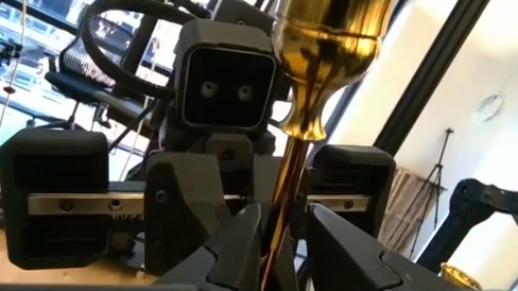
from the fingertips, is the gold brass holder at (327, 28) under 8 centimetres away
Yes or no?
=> yes
